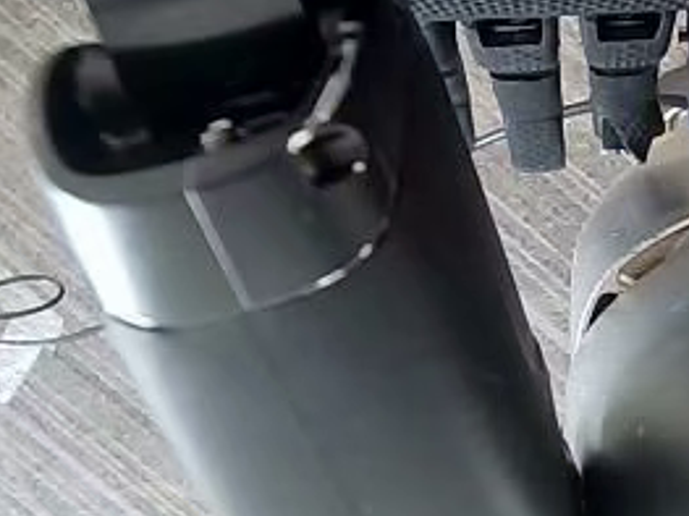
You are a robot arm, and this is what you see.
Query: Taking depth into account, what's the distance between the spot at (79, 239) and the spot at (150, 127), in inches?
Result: roughly 0.4 in
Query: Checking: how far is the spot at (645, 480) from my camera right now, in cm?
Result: It's roughly 8.4 cm from the lens.
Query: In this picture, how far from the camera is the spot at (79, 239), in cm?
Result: That's 6.9 cm.
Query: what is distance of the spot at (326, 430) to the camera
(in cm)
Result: The camera is 7.1 cm from the spot at (326, 430).
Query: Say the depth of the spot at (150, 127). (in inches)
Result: 2.6 in, roughly.
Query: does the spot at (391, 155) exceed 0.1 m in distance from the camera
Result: no
